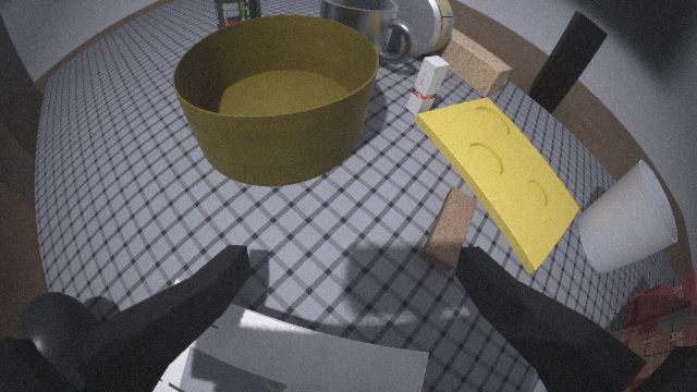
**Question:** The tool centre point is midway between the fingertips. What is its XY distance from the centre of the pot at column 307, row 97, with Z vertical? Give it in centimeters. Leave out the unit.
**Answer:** 12.5

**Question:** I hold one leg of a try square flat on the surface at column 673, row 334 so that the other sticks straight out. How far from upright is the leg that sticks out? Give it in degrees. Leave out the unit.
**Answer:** 90

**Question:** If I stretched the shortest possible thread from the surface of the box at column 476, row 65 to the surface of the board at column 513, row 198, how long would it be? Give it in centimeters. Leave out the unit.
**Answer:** 1.0

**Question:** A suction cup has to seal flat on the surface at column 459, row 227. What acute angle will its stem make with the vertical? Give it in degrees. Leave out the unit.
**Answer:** 0

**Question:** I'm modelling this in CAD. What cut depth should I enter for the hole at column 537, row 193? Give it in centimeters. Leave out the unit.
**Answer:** 0.3

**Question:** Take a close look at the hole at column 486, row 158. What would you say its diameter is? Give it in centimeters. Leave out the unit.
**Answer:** 3.3

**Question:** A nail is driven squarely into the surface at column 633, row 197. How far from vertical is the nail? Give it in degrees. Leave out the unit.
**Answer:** 88

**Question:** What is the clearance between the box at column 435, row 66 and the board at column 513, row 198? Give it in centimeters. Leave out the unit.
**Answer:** 0.3

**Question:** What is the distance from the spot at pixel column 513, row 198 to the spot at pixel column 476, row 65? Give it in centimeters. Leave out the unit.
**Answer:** 15.3

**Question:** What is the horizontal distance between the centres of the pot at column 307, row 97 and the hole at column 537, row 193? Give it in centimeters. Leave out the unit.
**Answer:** 21.1

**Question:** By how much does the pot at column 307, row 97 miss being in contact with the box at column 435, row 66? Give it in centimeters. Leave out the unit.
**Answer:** 4.0

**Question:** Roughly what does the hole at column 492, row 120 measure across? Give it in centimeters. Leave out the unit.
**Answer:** 3.9

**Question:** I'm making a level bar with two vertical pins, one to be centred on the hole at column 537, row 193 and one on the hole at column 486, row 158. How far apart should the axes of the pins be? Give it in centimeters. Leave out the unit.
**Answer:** 5.4

